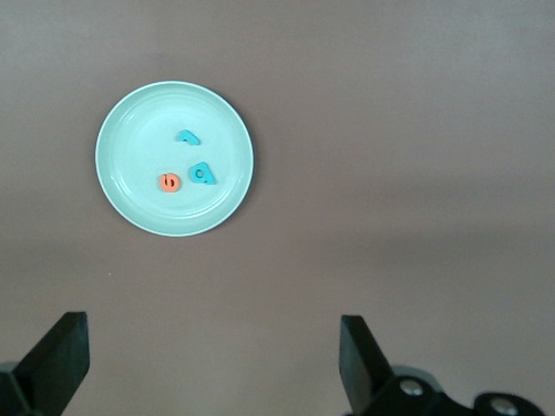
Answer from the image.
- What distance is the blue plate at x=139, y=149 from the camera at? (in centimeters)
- Approximately 56.0 centimeters.
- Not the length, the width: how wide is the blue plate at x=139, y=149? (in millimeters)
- It measures about 200 millimeters.
